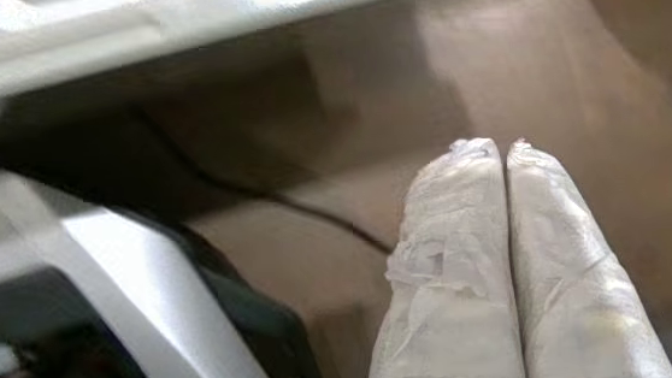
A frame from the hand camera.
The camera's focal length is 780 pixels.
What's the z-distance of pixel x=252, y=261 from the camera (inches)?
37.3 inches

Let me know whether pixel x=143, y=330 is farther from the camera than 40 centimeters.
yes

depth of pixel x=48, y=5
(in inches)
17.0 inches

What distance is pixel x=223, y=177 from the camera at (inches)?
37.0 inches

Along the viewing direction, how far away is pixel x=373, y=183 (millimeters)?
945 millimeters

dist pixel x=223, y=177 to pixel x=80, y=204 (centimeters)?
25.9 centimeters

